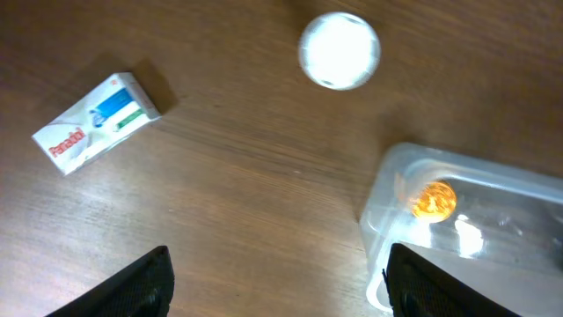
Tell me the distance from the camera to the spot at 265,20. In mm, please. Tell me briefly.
About 257 mm from the camera.
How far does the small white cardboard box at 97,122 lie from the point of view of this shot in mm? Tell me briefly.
274 mm from the camera.
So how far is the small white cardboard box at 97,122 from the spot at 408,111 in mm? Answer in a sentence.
That's roughly 301 mm.
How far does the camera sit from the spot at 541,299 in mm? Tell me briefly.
340 mm, roughly.
